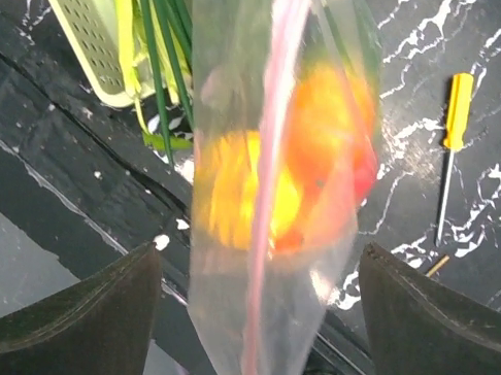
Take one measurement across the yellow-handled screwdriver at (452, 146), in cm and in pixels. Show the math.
True span ≈ 16.2 cm
Opposite edges: (438, 244), (464, 73)
Span in pixels = √((464 - 438)² + (244 - 73)²) = 173 px
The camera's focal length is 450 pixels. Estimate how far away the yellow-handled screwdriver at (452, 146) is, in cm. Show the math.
Depth = focal length · true span / span in pixels = 450 · 16.2 / 173 = 42.1 cm
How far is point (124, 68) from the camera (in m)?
0.333
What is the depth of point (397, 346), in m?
0.107
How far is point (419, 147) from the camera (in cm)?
42.6
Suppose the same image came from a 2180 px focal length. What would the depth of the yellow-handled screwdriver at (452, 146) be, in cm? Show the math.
Depth = focal length · true span / span in pixels = 2180 · 16.2 / 173 = 204.1 cm
